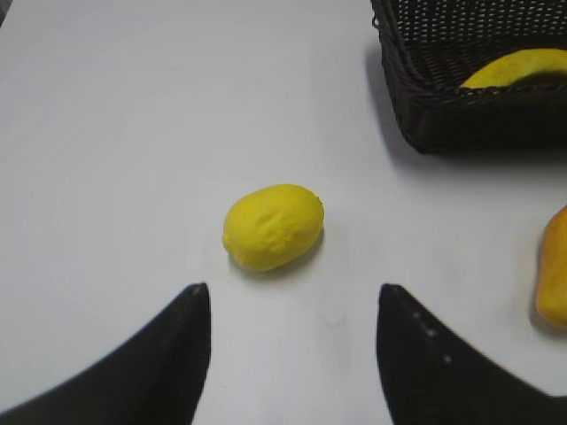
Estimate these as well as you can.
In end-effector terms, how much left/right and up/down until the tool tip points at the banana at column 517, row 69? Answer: 21.1 centimeters right, then 4.4 centimeters up.
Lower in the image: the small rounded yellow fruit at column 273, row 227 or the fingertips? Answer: The fingertips.
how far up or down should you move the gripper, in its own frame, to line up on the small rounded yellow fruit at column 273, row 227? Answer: 6.0 centimeters down.
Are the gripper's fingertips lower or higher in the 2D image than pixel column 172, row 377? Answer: Higher.
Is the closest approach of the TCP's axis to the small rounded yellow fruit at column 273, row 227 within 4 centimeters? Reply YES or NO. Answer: NO.
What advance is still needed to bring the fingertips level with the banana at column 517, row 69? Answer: About 32.4 centimeters.
